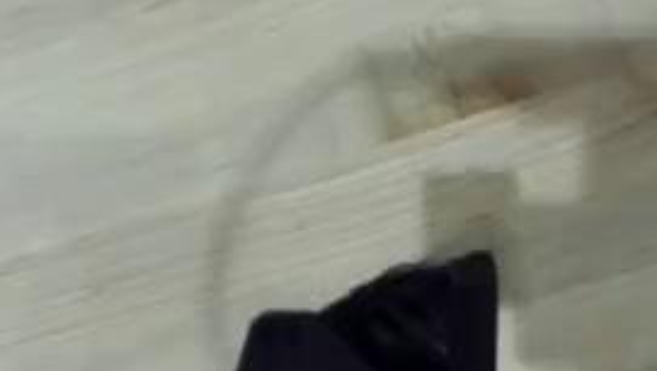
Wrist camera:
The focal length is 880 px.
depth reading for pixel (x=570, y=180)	39.8cm.
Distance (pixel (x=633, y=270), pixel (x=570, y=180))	5.2cm.
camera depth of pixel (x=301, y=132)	42.3cm.
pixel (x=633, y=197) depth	39.2cm.
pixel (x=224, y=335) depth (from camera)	43.5cm.
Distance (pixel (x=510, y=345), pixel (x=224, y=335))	13.6cm.
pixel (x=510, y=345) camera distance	40.7cm.
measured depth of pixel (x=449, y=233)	41.1cm.
